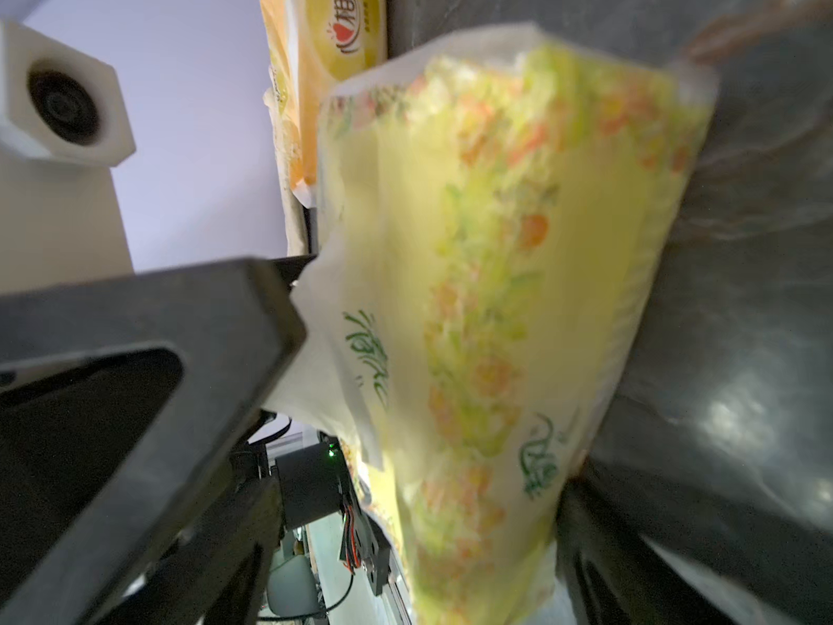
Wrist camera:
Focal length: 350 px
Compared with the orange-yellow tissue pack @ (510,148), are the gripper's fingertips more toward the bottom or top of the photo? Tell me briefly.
The gripper's fingertips are closer to the bottom edge than the orange-yellow tissue pack @ (510,148).
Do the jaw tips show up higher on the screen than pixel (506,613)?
Yes.
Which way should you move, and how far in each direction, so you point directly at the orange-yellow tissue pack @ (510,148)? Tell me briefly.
14mm to the right and 83mm up.
